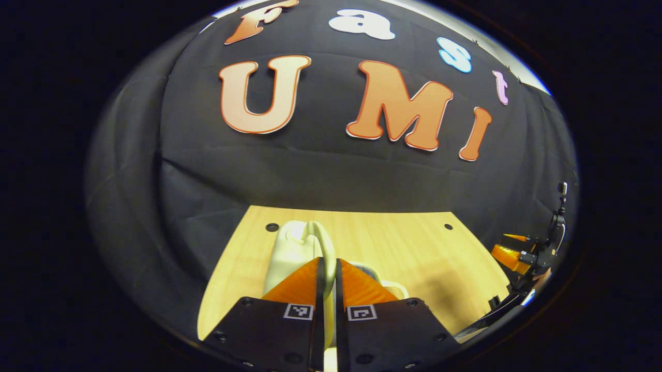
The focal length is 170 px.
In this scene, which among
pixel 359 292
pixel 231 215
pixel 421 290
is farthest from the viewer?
pixel 231 215

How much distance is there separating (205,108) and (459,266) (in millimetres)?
1237

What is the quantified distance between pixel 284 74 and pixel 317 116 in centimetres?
21.2

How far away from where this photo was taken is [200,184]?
602 mm

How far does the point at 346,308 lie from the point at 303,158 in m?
0.581

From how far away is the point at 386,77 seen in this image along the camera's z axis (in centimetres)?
42.8

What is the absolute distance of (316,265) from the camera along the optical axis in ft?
0.423

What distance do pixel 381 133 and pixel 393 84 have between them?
22.1cm

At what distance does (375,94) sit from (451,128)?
402 mm

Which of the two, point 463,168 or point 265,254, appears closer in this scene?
point 265,254

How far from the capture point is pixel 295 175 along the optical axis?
64.2 cm

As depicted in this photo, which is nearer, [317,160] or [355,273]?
[355,273]

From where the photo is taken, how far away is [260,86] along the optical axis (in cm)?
42.0

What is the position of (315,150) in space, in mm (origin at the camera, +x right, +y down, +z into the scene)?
(-53, -160, 584)

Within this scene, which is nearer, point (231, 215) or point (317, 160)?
point (317, 160)

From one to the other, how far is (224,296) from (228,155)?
1.850 ft

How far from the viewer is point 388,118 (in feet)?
1.718

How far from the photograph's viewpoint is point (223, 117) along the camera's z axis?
0.458 m

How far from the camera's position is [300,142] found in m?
0.560

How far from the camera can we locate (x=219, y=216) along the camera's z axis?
69.5cm

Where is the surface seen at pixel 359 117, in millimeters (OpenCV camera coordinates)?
(100, -281, 520)

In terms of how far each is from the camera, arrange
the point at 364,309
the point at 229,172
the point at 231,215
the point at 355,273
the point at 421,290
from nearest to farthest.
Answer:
the point at 364,309 → the point at 355,273 → the point at 421,290 → the point at 229,172 → the point at 231,215

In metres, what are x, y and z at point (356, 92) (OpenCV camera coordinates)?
(0.087, -0.368, 0.467)
